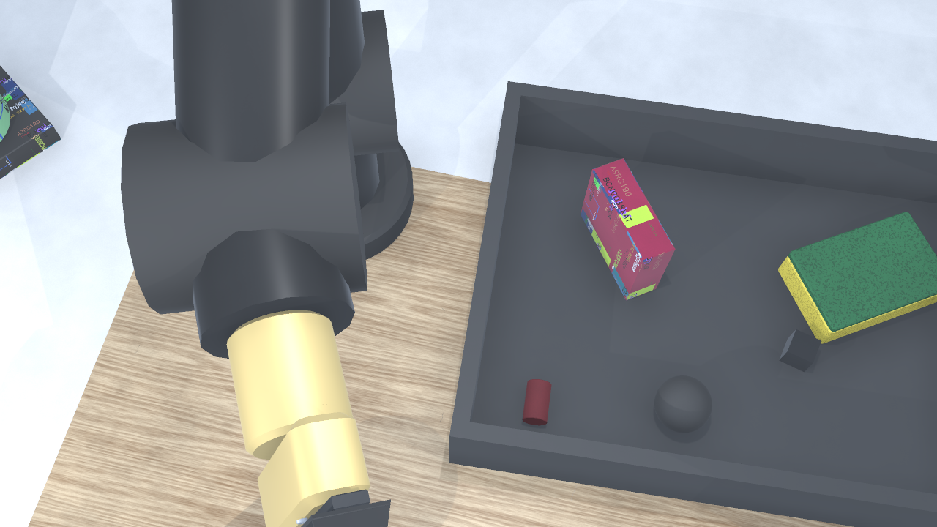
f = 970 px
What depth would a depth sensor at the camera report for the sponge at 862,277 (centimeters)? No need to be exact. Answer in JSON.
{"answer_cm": 77}

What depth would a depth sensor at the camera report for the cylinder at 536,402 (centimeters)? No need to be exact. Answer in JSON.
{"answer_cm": 73}

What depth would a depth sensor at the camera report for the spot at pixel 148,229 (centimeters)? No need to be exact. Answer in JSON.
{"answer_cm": 45}

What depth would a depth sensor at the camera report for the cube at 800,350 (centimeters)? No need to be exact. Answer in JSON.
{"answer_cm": 75}

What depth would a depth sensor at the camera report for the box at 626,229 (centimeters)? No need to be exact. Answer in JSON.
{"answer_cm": 73}

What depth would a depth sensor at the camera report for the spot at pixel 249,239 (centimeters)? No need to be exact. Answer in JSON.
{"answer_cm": 46}

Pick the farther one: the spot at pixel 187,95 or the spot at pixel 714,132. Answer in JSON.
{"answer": "spot at pixel 714,132"}

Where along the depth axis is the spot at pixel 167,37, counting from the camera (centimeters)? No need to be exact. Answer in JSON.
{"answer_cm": 90}

